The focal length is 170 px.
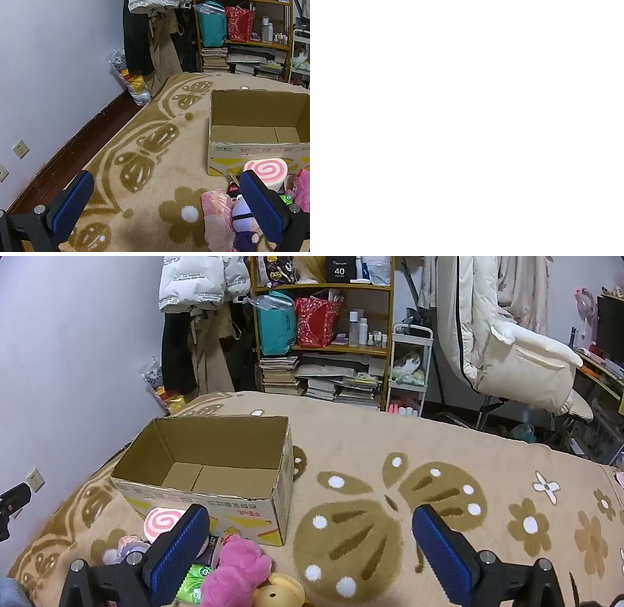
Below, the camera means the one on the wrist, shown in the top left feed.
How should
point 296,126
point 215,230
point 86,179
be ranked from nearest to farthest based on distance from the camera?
point 86,179 → point 215,230 → point 296,126

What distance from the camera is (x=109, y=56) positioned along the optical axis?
1192mm

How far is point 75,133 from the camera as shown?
114.9 cm

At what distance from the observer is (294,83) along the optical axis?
39.34 inches

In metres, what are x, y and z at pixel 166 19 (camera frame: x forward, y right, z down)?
(1.046, 0.073, -0.751)

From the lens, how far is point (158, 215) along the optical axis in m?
0.281

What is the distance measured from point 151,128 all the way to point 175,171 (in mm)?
168

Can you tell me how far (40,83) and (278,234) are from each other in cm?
111.9

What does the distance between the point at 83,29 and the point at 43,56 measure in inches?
13.13

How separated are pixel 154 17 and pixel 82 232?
1170 millimetres

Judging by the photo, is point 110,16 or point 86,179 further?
point 110,16

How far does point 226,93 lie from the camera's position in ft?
1.113

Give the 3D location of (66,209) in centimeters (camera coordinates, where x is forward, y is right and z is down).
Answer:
(7.0, -4.4, 4.1)

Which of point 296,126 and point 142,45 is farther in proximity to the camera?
point 142,45

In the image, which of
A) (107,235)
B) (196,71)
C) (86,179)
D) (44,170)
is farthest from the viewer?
(196,71)

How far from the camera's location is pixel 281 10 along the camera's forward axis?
0.825 metres

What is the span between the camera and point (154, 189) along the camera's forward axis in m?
0.329

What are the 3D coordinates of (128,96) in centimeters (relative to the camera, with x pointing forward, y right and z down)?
(148.5, -23.5, -25.9)

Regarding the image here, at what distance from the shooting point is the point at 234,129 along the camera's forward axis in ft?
1.282

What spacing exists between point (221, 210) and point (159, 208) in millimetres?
111

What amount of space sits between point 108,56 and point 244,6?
1.041 meters

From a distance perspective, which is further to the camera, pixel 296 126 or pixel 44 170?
pixel 44 170

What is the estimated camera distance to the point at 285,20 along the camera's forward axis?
833 millimetres
